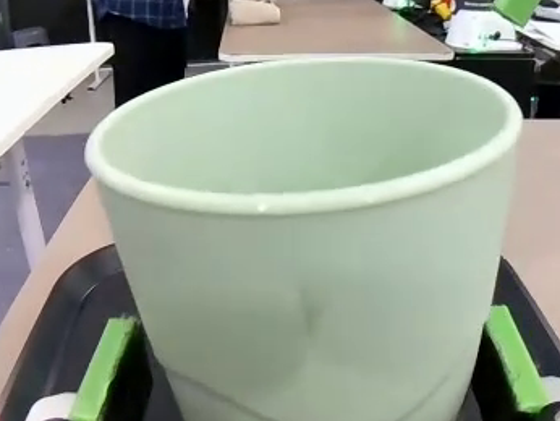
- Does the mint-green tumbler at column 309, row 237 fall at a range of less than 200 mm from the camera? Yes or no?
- yes
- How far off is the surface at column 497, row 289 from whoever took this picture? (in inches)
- 12.6 in
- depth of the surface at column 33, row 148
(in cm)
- 309.4 cm
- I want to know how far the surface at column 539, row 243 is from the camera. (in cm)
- 38.1 cm
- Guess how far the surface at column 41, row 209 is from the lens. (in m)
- 2.377 m
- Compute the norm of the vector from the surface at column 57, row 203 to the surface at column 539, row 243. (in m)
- 2.357 m
